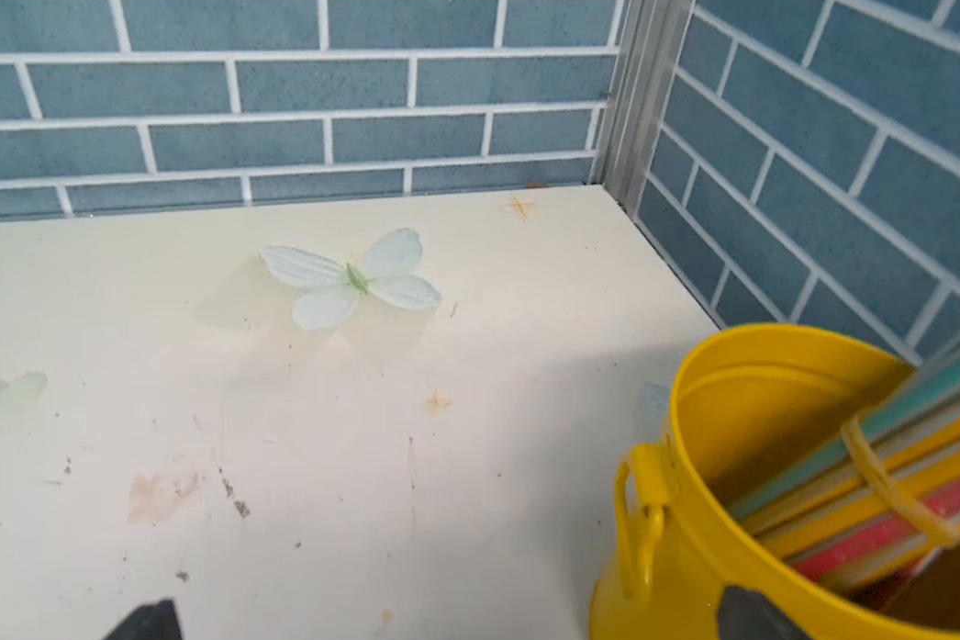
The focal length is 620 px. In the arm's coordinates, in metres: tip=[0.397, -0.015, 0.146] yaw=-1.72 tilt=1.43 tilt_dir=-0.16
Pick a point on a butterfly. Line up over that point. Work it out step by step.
Butterfly: pixel (352, 277)
Going straight down, the gripper lands: below the image
Offset right in the image ≈ -0.044 m
Offset up in the image ≈ 0.271 m
Image right, in the arm's axes = (cos(yaw), sin(yaw)) = (cos(-1.72), sin(-1.72)) = (-0.149, -0.989)
Image up, in the arm's axes = (-sin(yaw), cos(yaw)) = (0.989, -0.149)
Move = offset right × image right + offset up × image up = -0.044 × (-0.149, -0.989) + 0.271 × (0.989, -0.149) = (0.275, 0.003) m
Target = tip + move = (0.397, -0.015) + (0.275, 0.003) = (0.672, -0.012) m
Length of the move = √(0.275² + 0.003²) = 0.275 m
Already lined up (within 0.02 m)? 0.275 ≥ 0.02, so no
